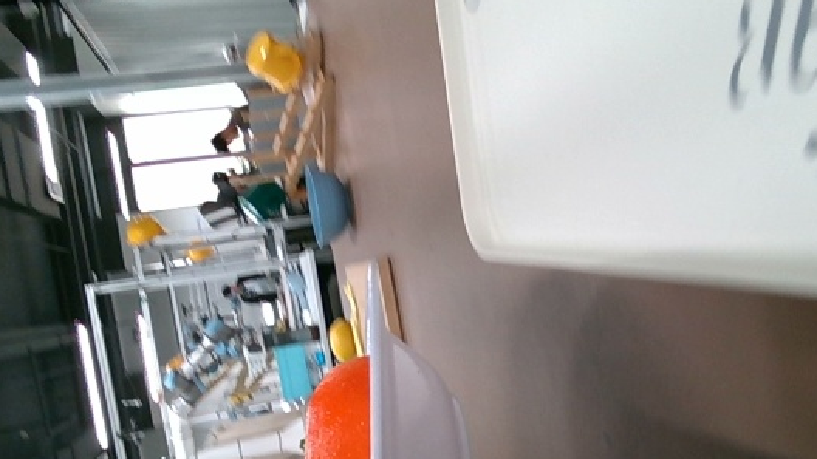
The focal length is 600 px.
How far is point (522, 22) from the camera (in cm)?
30.7
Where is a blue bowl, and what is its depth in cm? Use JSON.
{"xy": [328, 198], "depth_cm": 97.1}
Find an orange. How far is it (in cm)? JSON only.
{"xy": [339, 410], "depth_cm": 21.9}
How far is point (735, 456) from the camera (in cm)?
21.4
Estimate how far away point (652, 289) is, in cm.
24.7
